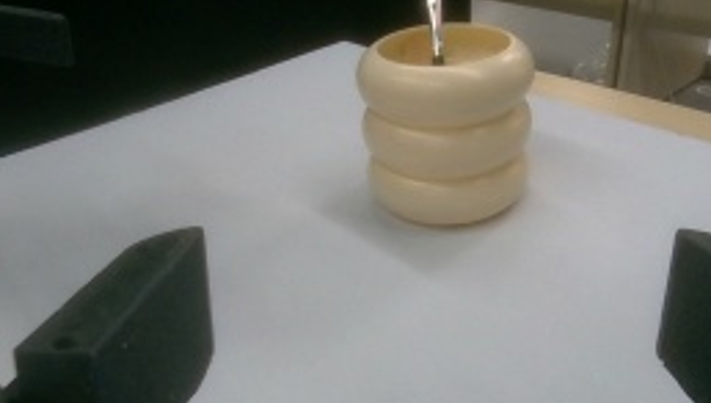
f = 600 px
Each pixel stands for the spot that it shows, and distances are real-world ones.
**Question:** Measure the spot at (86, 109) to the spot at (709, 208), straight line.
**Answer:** 0.766 m.

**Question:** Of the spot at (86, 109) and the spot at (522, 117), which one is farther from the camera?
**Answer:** The spot at (86, 109).

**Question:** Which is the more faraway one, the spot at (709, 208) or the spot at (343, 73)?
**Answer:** The spot at (343, 73).

